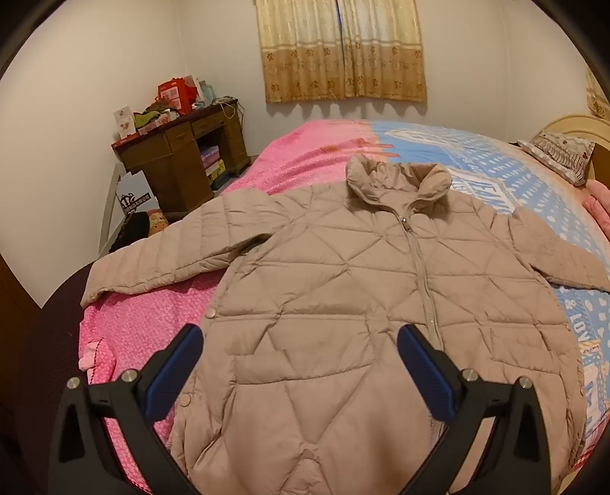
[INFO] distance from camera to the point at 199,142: 164.2 centimeters
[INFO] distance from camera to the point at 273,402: 16.4 centimeters
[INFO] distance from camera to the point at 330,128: 91.1 centimeters
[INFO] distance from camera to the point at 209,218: 35.0 centimeters
